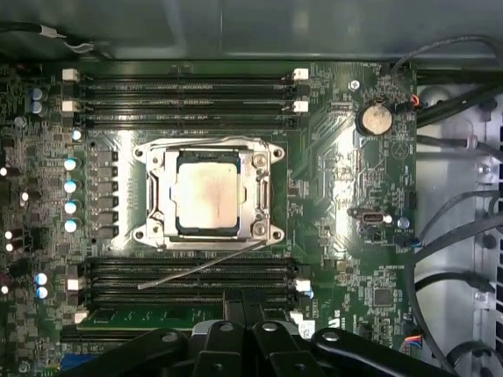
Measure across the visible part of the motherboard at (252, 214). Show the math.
True size: about 28.8 cm
Endpoints: (1, 219), (414, 211)
Apparent size = sqrt((414 - 1)^2 + (219 - 211)^2) = 413 px
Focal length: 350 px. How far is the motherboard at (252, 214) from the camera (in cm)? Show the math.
Distance from the camera = focal length * true size / apparent size = 350 * 28.8 / 413 = 24.4 cm
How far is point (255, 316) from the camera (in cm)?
12.6
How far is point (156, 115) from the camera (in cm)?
23.8
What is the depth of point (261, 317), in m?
0.124
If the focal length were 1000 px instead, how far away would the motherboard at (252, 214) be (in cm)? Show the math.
Distance from the camera = focal length * true size / apparent size = 1000 * 28.8 / 413 = 69.7 cm
